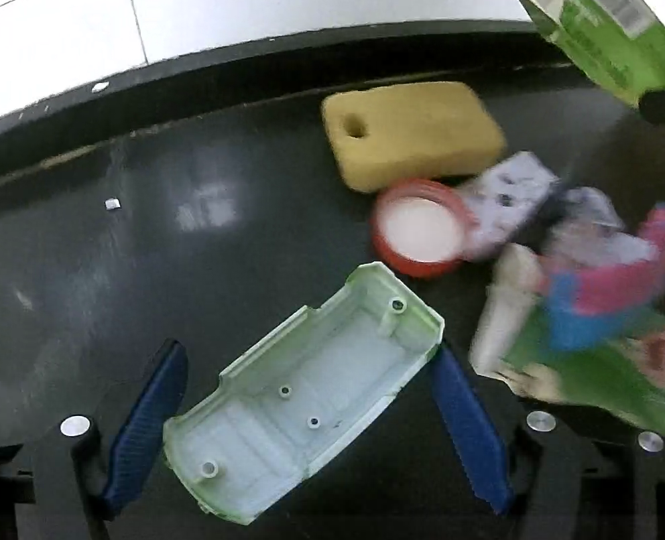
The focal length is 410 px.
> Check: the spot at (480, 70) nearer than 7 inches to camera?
no
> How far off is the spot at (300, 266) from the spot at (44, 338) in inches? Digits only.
5.6
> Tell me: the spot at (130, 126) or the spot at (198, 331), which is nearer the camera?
spot at (198, 331)
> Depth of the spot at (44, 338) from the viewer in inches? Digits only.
6.8
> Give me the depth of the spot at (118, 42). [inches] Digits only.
7.4
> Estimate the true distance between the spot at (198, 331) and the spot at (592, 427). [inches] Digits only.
8.5
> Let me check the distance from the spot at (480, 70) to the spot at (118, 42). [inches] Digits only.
10.8
